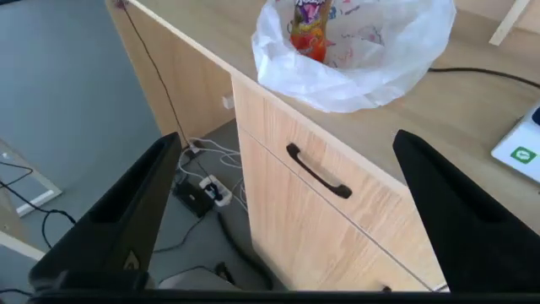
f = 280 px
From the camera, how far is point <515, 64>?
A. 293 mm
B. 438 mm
A. 293 mm
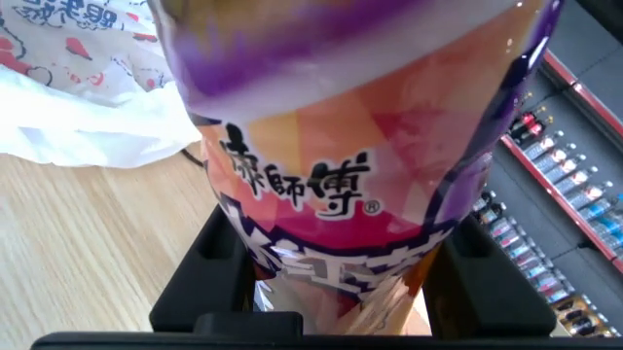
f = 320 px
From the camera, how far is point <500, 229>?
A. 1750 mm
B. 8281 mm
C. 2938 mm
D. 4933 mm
A. 1750 mm
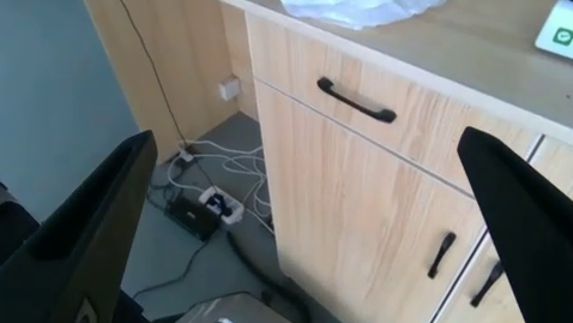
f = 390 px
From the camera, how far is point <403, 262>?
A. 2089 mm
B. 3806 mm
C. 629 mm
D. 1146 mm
C. 629 mm
